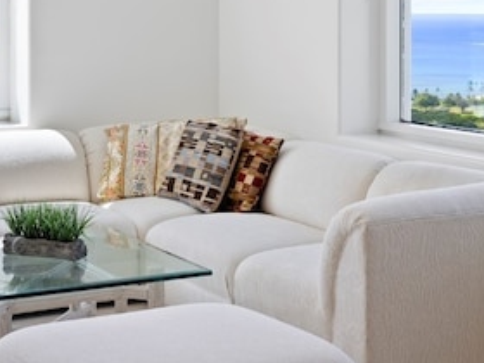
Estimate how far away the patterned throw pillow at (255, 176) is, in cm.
520.3
